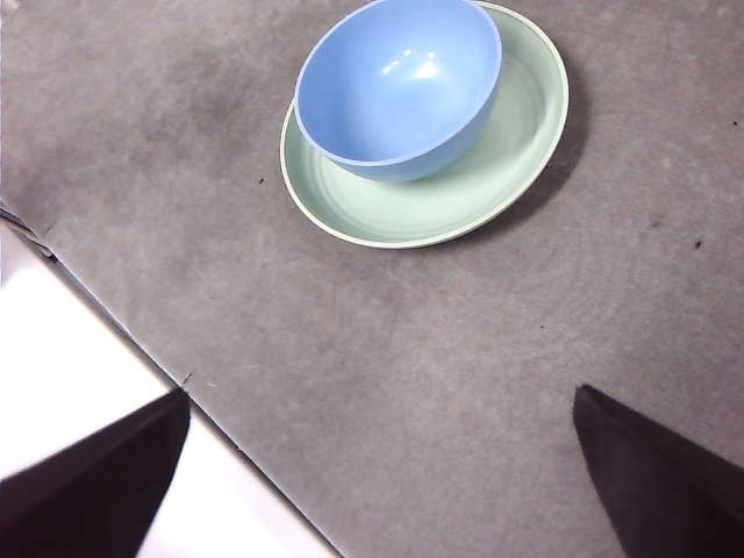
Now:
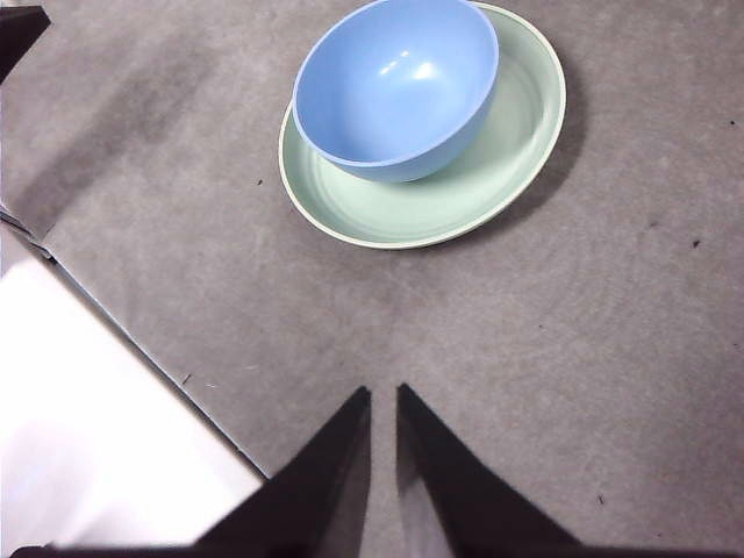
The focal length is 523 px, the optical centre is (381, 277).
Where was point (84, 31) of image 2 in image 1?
[85, 29]
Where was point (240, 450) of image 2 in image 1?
[240, 449]
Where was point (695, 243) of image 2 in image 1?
[697, 244]
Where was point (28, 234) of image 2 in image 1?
[29, 231]
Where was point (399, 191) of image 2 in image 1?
[400, 190]
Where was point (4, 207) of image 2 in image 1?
[4, 204]
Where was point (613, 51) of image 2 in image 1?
[615, 51]
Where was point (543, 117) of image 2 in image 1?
[546, 118]
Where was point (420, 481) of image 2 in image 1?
on the gripper
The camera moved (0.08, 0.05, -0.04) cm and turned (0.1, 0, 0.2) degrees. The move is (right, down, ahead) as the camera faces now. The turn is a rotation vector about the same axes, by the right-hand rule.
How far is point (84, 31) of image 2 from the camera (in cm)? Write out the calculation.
Match in image 1: (85, 29)
Lens distortion: small
Corrected for the turn = (85, 29) rotated by (-0.1, 0, -0.2) degrees = (84, 31)
Disparity in x = 84 − 84 = 0 px, too small to triangulate
Depth by eye ≈ 57.3 cm
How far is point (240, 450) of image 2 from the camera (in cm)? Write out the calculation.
Match in image 1: (240, 449)
Lens distortion: small
Corrected for the turn = (240, 449) rotated by (-0.1, 0, -0.2) degrees = (241, 451)
Disparity in x = 241 − 240 = 1 px, too small to triangulate
Depth by eye ≈ 33.3 cm
